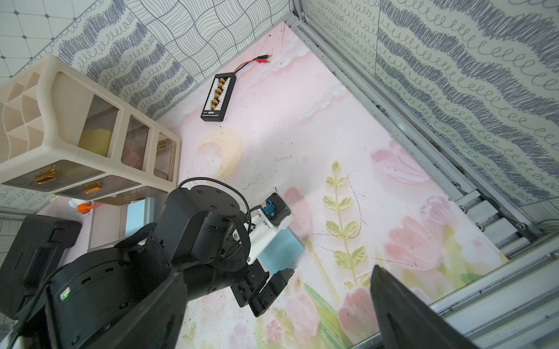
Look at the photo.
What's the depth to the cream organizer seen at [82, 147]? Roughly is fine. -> About 13 in
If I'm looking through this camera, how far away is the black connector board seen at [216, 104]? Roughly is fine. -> About 22 in
